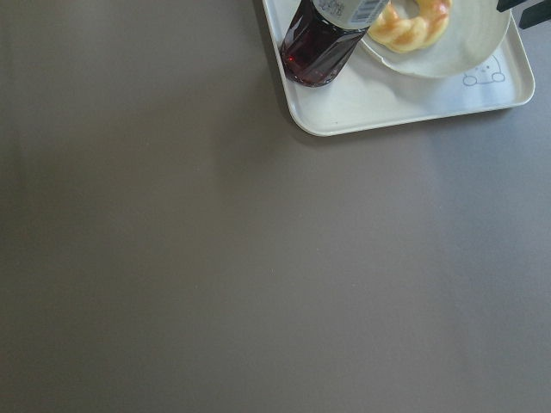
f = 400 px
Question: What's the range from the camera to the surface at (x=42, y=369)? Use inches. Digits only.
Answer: 12.5

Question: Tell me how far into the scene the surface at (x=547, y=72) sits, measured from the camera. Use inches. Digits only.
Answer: 19.5

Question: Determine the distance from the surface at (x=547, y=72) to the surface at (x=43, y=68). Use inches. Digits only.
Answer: 22.4

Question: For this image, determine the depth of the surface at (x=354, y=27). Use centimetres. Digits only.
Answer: 31.8

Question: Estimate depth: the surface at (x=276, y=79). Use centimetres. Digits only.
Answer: 41.2

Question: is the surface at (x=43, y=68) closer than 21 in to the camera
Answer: Yes.

